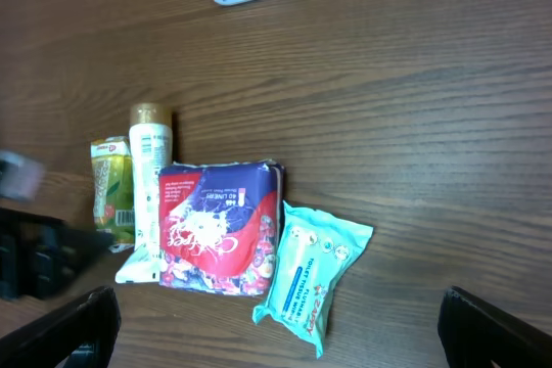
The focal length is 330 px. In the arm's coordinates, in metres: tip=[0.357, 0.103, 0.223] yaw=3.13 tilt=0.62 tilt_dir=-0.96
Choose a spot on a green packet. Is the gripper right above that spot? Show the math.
Green packet: at (110, 149)
Spot straight below the gripper: (372, 236)
Error right in the picture ≈ -0.301 m
Error up in the picture ≈ 0.091 m
Picture right, in the arm's axes = (cos(yaw), sin(yaw)) = (cos(3.13), sin(3.13)) = (-1.000, 0.012)
Picture up, in the arm's axes = (-sin(yaw), cos(yaw)) = (-0.012, -1.000)
Move = error right × picture right + error up × picture up = -0.301 × (-1.000, 0.012) + 0.091 × (-0.012, -1.000) = (0.300, -0.095) m
Target = tip + move = (0.357, 0.103) + (0.300, -0.095) = (0.657, 0.008) m
Distance to move = √(0.300² + (-0.095)²) = 0.315 m
Lined up (within 0.02 m)? 0.315 ≥ 0.02, so no
